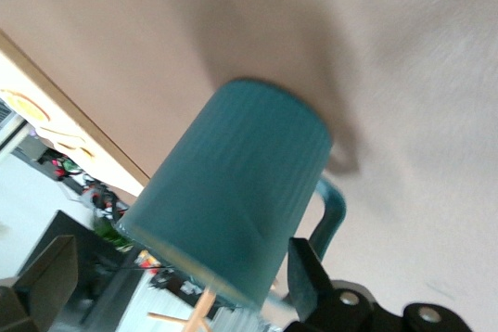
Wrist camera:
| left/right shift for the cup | right 2.4 centimeters |
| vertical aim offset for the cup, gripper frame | up 3.2 centimeters |
